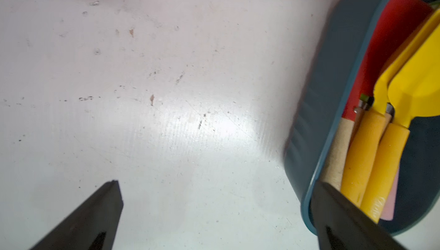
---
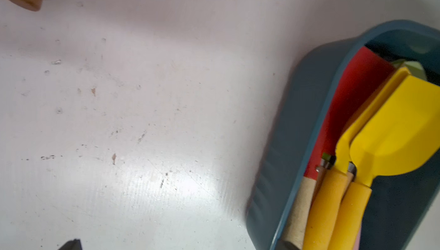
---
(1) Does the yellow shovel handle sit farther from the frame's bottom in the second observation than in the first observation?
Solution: No.
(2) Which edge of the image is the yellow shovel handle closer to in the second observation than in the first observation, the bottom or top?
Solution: Bottom.
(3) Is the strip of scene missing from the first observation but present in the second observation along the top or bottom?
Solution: Top.
